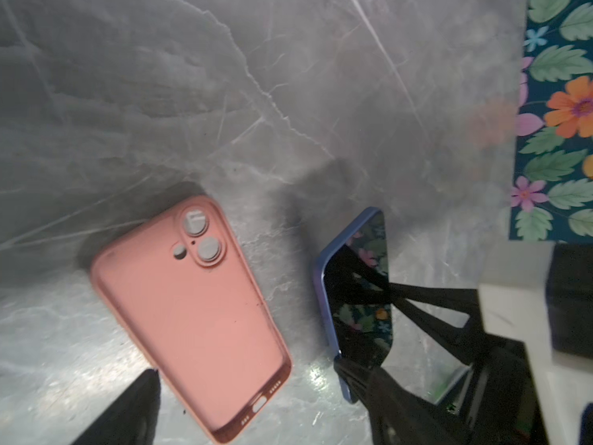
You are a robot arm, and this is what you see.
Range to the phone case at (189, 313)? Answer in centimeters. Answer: 15.6 cm
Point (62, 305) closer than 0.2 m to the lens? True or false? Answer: True
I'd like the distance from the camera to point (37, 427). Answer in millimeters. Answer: 112 mm
